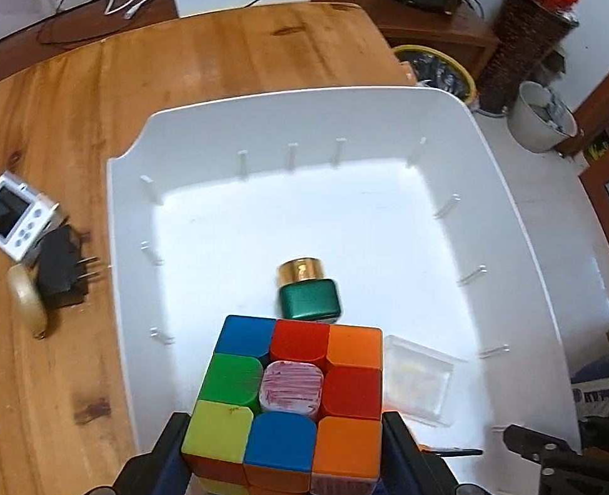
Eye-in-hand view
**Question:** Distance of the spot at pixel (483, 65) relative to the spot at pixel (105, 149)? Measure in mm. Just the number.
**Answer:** 1207

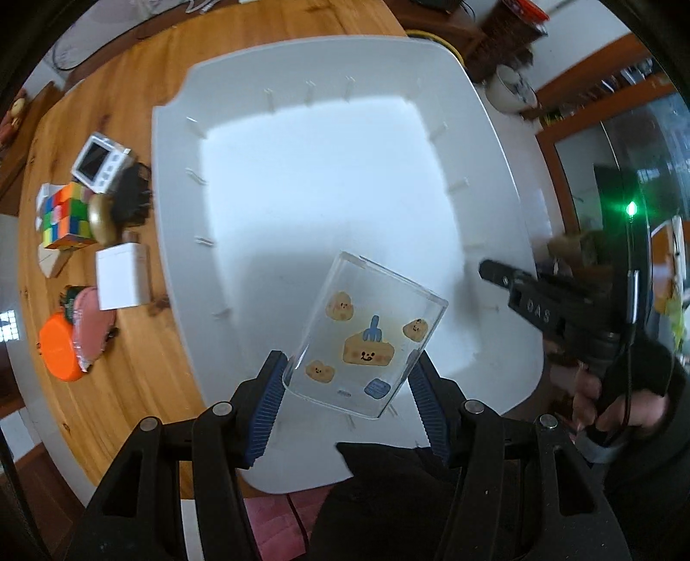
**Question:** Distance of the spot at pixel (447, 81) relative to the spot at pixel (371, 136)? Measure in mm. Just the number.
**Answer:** 93

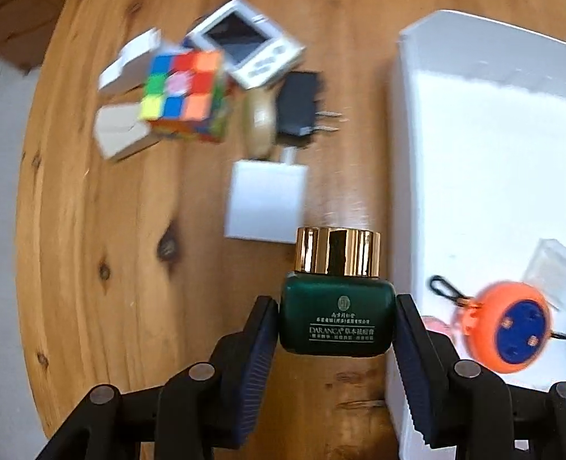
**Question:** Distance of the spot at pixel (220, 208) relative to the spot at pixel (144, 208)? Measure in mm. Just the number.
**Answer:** 69

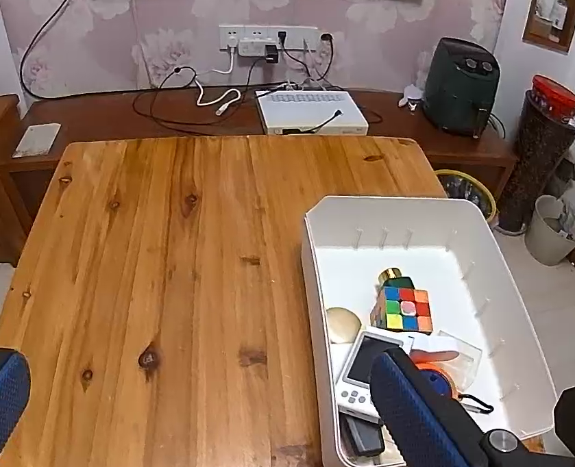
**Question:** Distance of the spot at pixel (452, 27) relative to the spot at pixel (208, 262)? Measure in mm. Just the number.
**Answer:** 1396

